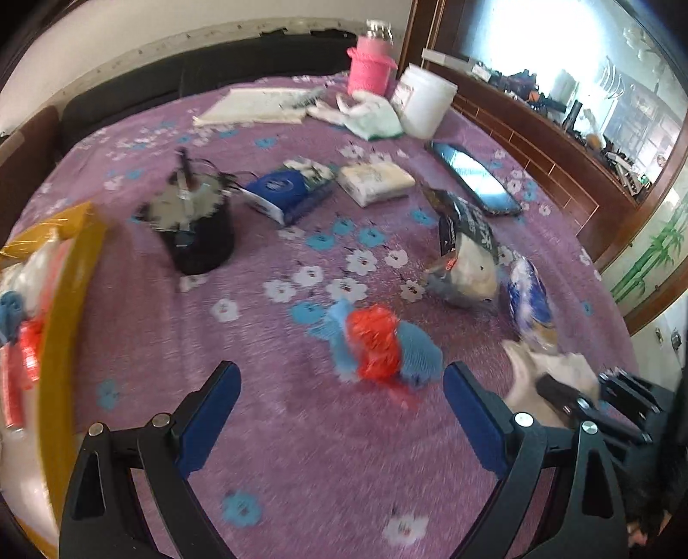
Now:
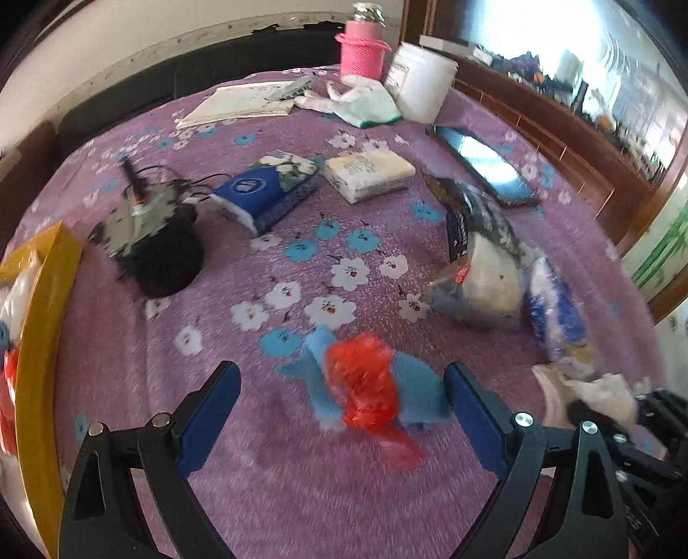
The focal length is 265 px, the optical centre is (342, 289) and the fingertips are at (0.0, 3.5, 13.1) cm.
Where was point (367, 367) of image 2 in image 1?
[377, 330]
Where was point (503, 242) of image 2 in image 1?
[484, 242]
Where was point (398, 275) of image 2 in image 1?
[399, 266]
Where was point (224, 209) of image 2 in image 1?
[254, 203]
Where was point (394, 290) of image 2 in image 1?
[396, 277]
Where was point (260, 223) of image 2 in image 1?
[287, 217]
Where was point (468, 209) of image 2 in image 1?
[457, 215]
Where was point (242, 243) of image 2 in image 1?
[270, 232]
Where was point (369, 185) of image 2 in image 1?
[377, 192]
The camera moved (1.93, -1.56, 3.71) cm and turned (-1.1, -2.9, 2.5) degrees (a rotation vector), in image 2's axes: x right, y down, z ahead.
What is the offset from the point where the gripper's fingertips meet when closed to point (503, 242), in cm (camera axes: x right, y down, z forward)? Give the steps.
In image 1: (484, 242)
Lens distortion: large, but it has little effect on this depth
With the camera's turn undone = (484, 242) rotated by (1.1, 2.9, -2.5) degrees = (500, 229)
Shift in y = 229 - 242 = -13 px
Pixels from centre = 229 - 289 = -60 px
Depth = (focal length · move down - pixels from centre · move ahead) / shift = (265 · (-1.56) - (-60) · 3.71) / (-13) = (-413.4 - (-222.6)) / (-13) = -190.8 / (-13) = 14.7 cm
Right of the camera ≈ 10.5 cm
Down from the camera ≈ -3.0 cm
From the fingertips = (right, down, depth) - fingertips = (10.5, -3.0, 14.7) - (0.0, 3.5, 13.1) = (10.5, -6.5, 1.6) cm
Between the fingers? no
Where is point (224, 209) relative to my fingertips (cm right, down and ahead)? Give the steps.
In image 1: (254, 203)
Lens distortion: too large to triangulate
Depth ≈ 17.9 cm
Right of the camera ≈ -8.9 cm
Down from the camera ≈ -6.0 cm
From the fingertips = (right, down, depth) - fingertips = (-8.9, -6.0, 17.9) - (0.0, 3.5, 13.1) = (-8.9, -9.5, 4.8) cm
Between the fingers? no
